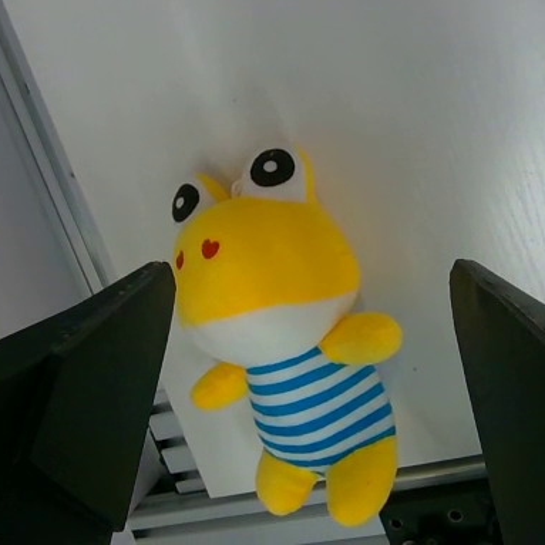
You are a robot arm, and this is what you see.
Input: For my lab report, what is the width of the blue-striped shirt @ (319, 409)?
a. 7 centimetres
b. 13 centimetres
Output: a
